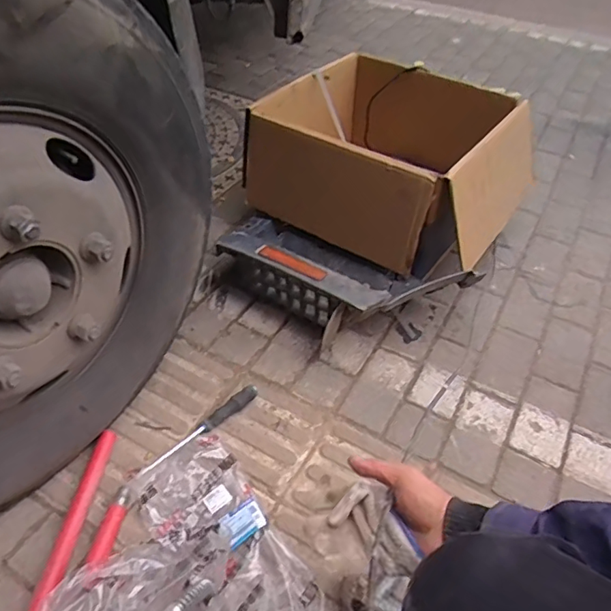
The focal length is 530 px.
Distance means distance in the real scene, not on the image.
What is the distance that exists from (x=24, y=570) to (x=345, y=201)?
2.899 feet

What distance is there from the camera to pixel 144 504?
2.722 ft

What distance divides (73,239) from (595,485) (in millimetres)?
914

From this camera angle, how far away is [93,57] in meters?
0.616

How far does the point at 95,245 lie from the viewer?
2.285ft

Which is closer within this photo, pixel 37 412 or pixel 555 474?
pixel 37 412

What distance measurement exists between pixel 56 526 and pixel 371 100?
1.311 m

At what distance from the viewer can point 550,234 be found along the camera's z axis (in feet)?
4.662

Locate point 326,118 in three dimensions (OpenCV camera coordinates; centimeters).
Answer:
(5.5, -48.0, 135.8)

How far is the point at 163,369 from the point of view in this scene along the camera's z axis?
1.063 meters

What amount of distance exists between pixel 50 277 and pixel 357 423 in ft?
1.897

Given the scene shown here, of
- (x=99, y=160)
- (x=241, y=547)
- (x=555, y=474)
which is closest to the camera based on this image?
(x=99, y=160)

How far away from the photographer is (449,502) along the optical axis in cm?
56.0

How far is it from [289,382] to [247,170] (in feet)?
1.766

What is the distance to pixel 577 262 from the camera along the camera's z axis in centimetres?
131.2

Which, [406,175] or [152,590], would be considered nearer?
[152,590]

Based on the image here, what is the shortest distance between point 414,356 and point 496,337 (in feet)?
0.618

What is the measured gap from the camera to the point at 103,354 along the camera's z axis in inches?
32.81

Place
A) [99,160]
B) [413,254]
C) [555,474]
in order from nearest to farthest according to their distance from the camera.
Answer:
[99,160] → [555,474] → [413,254]

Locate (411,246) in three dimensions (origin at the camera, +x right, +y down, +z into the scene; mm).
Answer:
(224, -124, 1117)

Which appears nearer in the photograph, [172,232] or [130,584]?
[130,584]

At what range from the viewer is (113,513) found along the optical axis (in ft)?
2.727

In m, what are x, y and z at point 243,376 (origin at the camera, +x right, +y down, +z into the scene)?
(-0.122, 0.141, 1.048)
